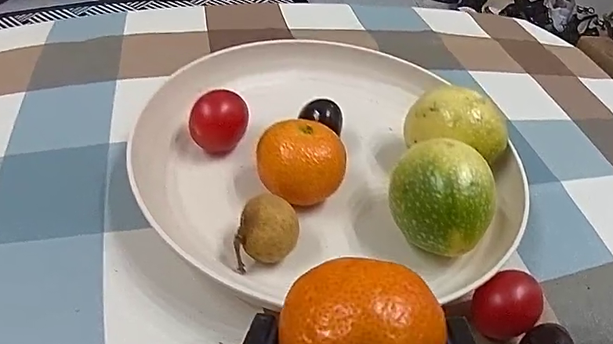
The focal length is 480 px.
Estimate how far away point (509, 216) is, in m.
0.23
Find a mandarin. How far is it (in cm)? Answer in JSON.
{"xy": [361, 339], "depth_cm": 9.9}
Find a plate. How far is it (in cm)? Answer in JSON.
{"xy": [168, 199], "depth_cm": 21.1}
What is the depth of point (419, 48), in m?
0.38
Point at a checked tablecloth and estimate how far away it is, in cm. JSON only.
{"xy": [5, 261], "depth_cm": 17.6}
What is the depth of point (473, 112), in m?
0.23
